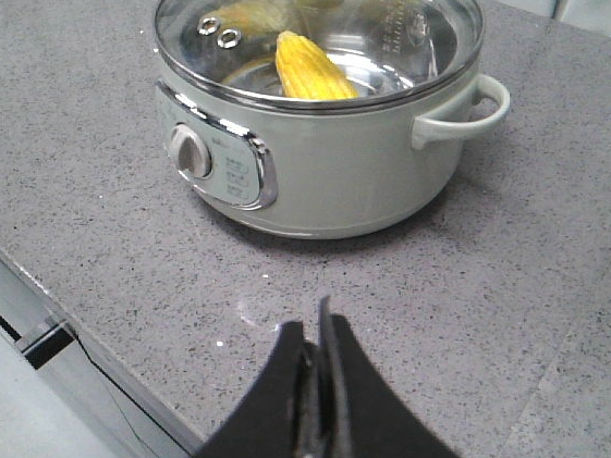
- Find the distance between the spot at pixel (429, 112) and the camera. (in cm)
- Around 34 centimeters
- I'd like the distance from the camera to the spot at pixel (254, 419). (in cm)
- Around 8 centimeters
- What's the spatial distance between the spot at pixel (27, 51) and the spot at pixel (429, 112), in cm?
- Around 51 centimeters
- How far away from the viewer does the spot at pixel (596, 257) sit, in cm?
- Around 42 centimeters
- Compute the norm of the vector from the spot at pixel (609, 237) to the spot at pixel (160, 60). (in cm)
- Around 37 centimeters
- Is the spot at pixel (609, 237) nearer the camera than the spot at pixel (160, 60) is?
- No
